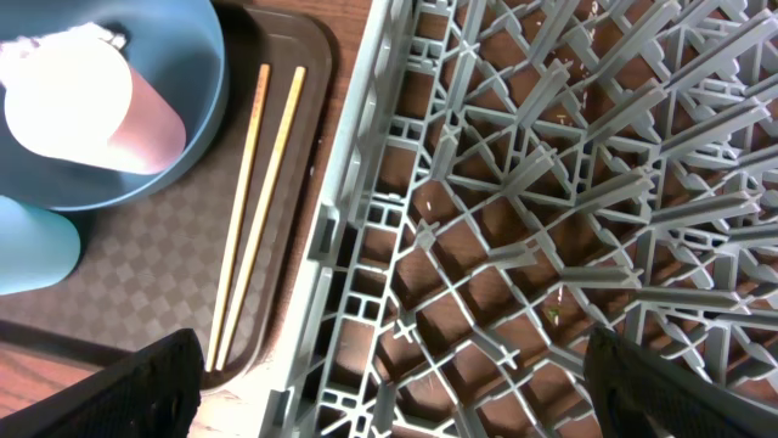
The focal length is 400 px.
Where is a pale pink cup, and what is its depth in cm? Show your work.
Location: (90, 117)
Edge pixels: (87, 163), (109, 45)
Apparent span = √((109 − 87)² + (163 − 45)²) = 120 px
Real span ≈ 7.2 cm
Distance from the camera = focal length × real span ÷ apparent span = 400 × 7.2 ÷ 120 = 24.0 cm
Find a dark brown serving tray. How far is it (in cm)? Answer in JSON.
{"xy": [136, 293], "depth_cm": 30.0}
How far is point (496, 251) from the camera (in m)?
0.26
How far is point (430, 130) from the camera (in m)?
0.30
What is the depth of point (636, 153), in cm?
29.1
